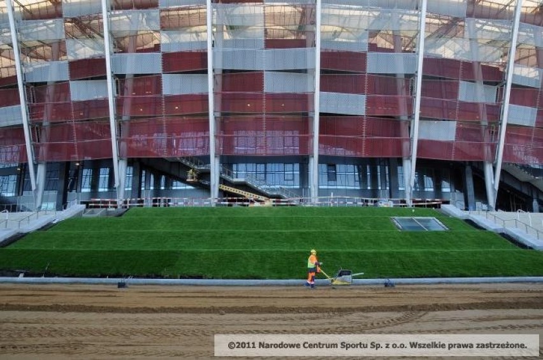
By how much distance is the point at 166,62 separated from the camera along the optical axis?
4331cm

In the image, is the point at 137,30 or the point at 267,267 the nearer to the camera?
the point at 267,267

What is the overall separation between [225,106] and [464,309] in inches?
1348

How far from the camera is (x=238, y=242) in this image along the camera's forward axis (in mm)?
24688

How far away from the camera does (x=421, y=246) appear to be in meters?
24.3

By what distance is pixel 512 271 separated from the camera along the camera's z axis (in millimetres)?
19516

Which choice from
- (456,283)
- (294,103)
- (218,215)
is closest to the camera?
(456,283)

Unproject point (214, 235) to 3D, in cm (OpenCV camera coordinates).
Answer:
(-312, 304, 2611)

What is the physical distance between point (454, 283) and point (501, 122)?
32016 millimetres

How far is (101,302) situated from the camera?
13.1 m

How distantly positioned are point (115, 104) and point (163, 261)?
1058 inches

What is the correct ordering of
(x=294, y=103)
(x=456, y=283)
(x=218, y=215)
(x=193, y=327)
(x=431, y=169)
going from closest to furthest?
(x=193, y=327) → (x=456, y=283) → (x=218, y=215) → (x=294, y=103) → (x=431, y=169)

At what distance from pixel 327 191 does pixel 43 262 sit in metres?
32.0

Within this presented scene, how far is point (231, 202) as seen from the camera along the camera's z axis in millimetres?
41688

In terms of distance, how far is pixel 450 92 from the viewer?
44.8m

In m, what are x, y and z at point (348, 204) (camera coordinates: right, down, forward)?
(7.36, 2.38, 45.69)

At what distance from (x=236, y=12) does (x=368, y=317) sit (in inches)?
1459

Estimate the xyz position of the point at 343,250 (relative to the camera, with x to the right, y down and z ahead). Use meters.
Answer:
(3.30, 3.26, 21.97)

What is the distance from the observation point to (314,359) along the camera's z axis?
7.89 m

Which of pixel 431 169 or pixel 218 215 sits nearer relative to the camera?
pixel 218 215

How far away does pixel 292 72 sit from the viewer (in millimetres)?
43625

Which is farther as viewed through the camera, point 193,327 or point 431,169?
point 431,169

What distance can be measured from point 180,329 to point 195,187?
39.6 meters
